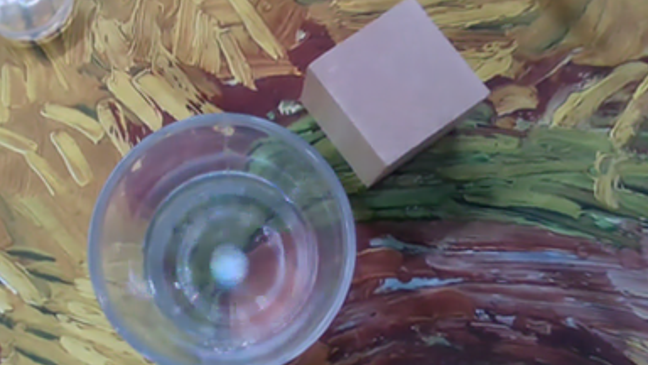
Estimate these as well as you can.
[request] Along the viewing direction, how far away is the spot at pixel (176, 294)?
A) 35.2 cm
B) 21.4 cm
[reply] A)
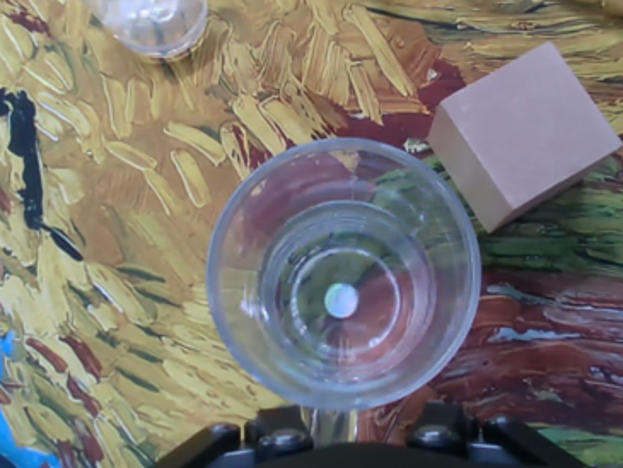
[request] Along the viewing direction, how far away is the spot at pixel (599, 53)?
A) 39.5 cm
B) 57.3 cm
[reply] A)
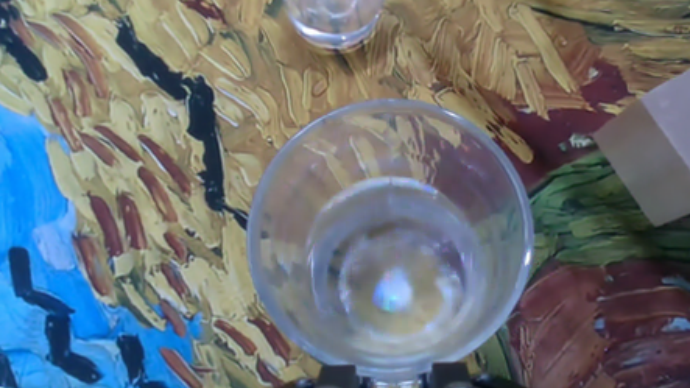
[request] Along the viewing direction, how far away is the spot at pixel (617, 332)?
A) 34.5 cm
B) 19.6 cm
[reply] A)
